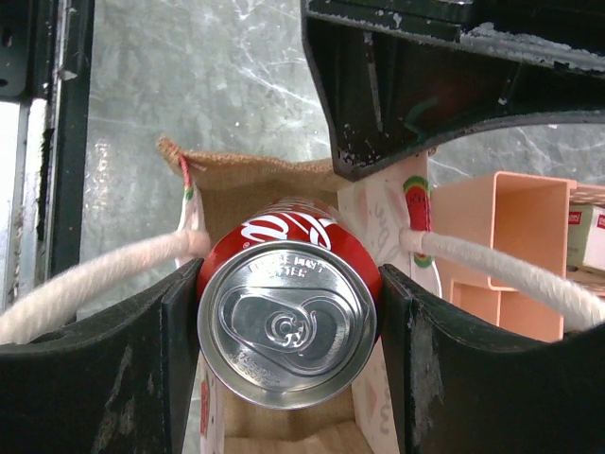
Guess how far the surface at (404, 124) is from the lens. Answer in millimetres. 129 millimetres.
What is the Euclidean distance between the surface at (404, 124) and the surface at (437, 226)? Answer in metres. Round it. Straight line: 0.22 metres.
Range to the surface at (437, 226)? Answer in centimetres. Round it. 33 centimetres from the camera.
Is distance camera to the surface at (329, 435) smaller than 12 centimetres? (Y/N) N
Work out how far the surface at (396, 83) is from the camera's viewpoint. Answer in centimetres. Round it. It's 12 centimetres away.
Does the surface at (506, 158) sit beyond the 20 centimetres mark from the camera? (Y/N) Y
